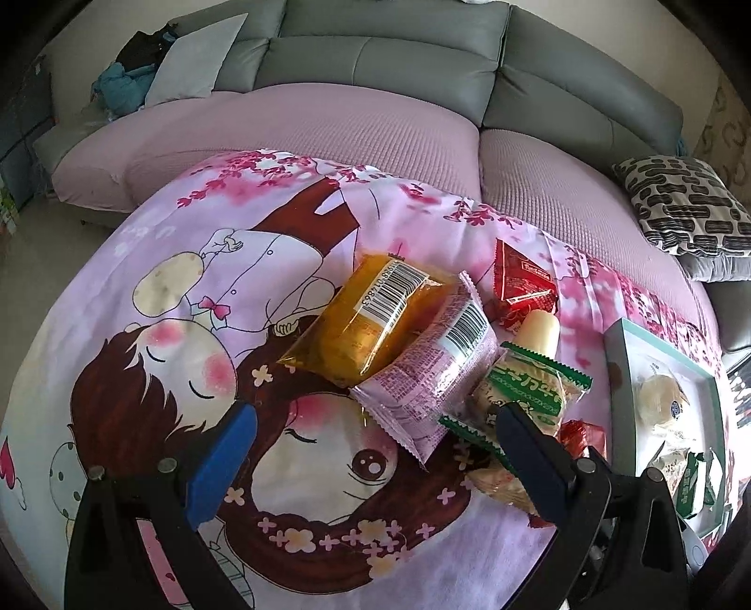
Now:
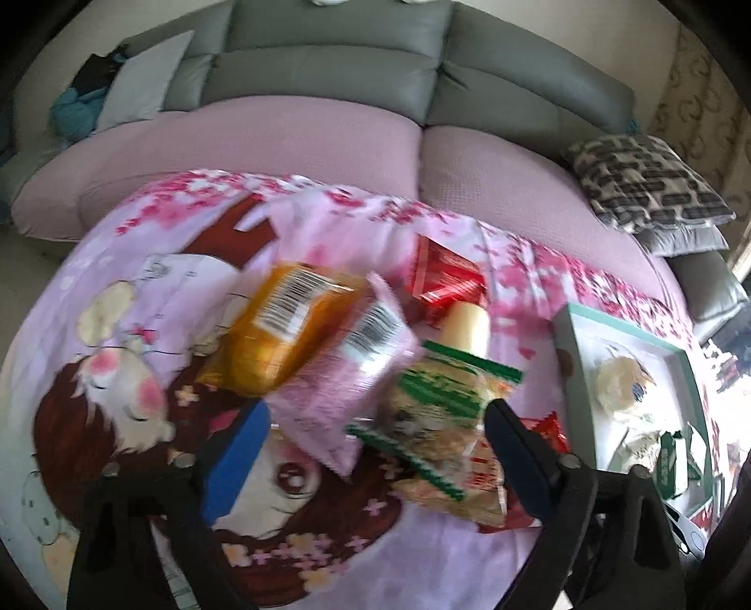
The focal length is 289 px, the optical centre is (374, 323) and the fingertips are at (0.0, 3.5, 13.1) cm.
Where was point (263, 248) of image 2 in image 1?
[343, 235]
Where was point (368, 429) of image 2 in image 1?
[457, 420]
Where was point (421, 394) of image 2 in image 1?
[508, 391]
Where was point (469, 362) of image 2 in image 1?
[549, 365]
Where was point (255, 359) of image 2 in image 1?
[352, 345]
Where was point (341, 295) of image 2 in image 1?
[431, 290]
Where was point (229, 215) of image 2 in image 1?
[305, 197]
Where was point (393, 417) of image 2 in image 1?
[485, 410]
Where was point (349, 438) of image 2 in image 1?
[439, 428]
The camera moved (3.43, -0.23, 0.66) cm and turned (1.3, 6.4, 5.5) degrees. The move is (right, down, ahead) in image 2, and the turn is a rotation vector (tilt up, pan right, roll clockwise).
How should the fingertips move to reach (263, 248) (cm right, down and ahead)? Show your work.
Same point in image 1: (343, 235)
Lens distortion: too large to triangulate
Depth by eye ≈ 21.9 cm
Right of the camera ≈ -9.1 cm
Down from the camera ≈ -6.1 cm
From the fingertips = (right, down, depth) - fingertips = (-9.1, -6.1, 21.9) - (0.0, 3.5, 13.1) = (-9.1, -9.6, 8.8) cm
Would the fingertips close on that exact spot? no
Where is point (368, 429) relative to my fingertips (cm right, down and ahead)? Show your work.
Same point in image 1: (457, 420)
Lens distortion: too large to triangulate
Depth by eye ≈ 12.7 cm
Right of the camera ≈ -0.3 cm
Down from the camera ≈ 4.9 cm
From the fingertips = (right, down, depth) - fingertips = (-0.3, 4.9, 12.7) - (0.0, 3.5, 13.1) = (-0.3, 1.4, -0.4) cm
Would the fingertips close on that exact spot? maybe
